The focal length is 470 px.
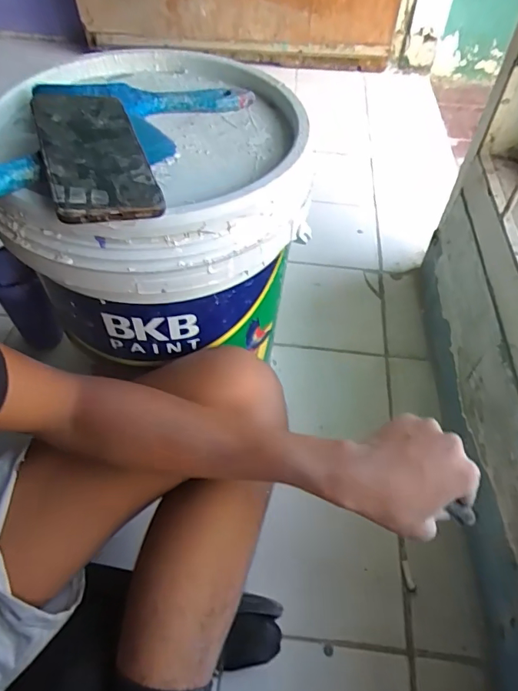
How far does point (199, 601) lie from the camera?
396 millimetres

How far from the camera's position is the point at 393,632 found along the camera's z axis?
513 mm

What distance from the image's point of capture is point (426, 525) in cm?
36.5

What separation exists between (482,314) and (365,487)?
0.345m

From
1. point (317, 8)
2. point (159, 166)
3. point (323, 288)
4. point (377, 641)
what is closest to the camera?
point (159, 166)

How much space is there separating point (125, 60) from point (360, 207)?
1.936 ft

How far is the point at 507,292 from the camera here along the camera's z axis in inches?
20.61

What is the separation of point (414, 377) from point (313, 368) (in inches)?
6.36

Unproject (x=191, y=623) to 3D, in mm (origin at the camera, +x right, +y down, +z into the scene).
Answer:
(-55, 229, 388)

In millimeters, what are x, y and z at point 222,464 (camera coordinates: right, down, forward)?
(-29, 95, 376)

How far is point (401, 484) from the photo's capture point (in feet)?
1.158

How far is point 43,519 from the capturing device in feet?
1.398

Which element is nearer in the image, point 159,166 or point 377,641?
point 159,166

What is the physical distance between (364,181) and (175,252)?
75.6cm

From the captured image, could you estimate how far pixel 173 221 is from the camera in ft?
1.130

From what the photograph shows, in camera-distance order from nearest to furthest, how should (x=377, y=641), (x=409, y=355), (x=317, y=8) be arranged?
(x=377, y=641)
(x=409, y=355)
(x=317, y=8)

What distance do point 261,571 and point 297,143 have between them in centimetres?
47.6

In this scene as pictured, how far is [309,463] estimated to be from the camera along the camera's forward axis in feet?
1.158

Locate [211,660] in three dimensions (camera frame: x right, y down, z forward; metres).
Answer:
(-0.040, 0.264, 0.394)

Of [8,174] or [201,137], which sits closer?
[8,174]

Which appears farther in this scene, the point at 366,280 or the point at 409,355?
the point at 366,280

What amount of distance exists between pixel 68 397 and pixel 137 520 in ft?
0.547

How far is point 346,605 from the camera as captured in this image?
0.536m
